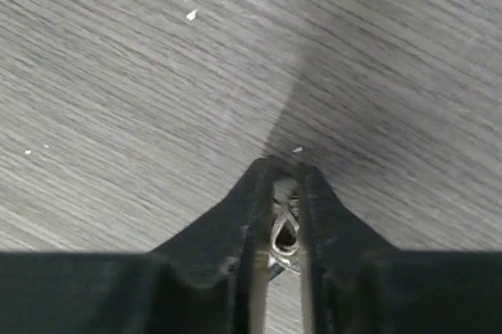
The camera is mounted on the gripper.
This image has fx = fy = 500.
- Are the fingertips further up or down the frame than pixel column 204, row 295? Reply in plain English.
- In the frame, the fingertips appear further up.
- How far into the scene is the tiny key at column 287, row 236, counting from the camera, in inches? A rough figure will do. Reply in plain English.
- The tiny key at column 287, row 236 is at a depth of 6in.
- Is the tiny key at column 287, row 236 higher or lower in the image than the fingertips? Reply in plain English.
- In the image, the tiny key at column 287, row 236 appears lower than the fingertips.
